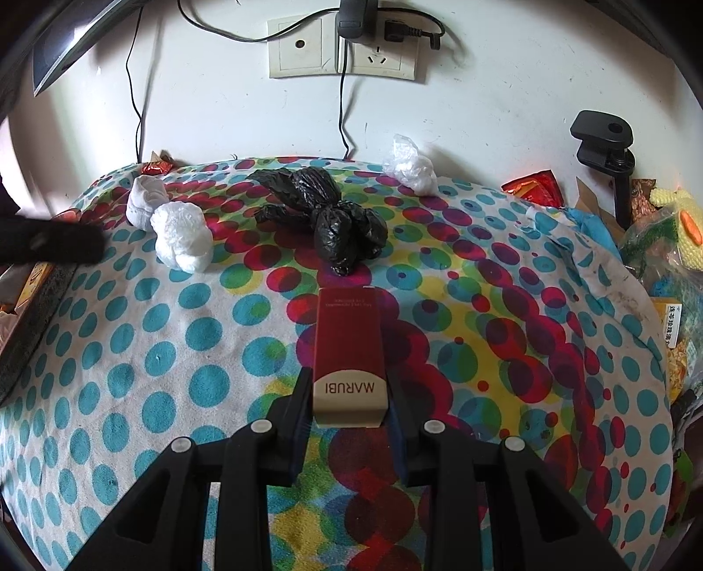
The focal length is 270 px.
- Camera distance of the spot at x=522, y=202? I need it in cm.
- Approximately 27 cm
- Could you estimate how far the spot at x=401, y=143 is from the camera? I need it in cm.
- Approximately 25 cm
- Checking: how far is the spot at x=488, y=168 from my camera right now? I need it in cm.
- Approximately 27 cm
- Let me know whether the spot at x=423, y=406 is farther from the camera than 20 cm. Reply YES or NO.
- NO
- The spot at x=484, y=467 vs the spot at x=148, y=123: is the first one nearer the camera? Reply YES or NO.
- YES
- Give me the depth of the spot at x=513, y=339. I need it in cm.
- Approximately 14 cm
